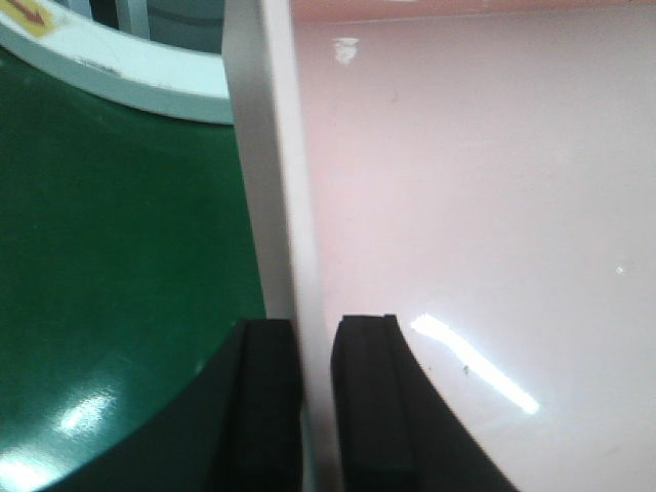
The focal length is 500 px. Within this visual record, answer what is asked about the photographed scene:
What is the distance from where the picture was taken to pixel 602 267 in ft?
0.70

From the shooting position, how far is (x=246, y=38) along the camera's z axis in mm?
162

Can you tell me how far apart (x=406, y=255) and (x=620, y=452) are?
0.375 feet

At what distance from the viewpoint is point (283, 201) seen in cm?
11.8

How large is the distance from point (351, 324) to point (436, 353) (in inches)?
4.18

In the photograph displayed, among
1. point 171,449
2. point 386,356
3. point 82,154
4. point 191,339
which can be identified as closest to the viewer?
point 171,449

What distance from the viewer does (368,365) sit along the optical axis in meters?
0.09

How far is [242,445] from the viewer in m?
0.08

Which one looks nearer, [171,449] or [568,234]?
[171,449]

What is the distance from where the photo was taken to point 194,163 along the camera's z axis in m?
0.38

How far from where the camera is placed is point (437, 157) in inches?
8.08

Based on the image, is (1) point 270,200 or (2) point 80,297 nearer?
(1) point 270,200

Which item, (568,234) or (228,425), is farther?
(568,234)

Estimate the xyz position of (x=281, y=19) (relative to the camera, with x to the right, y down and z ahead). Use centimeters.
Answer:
(-0.8, -4.8, 12.0)

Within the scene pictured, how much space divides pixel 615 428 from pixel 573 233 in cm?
7.9

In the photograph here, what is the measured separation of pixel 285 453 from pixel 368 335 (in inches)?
1.19

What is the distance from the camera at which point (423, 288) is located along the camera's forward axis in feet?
0.65

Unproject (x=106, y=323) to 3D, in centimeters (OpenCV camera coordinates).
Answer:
(-13.4, 6.4, 32.3)

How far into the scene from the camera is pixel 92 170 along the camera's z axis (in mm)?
387

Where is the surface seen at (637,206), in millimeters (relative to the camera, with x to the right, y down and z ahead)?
(137, -7, 219)

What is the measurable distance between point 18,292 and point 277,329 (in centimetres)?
28.8

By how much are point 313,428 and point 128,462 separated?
0.112 ft

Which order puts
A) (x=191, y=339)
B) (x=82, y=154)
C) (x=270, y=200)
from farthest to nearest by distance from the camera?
(x=82, y=154)
(x=191, y=339)
(x=270, y=200)
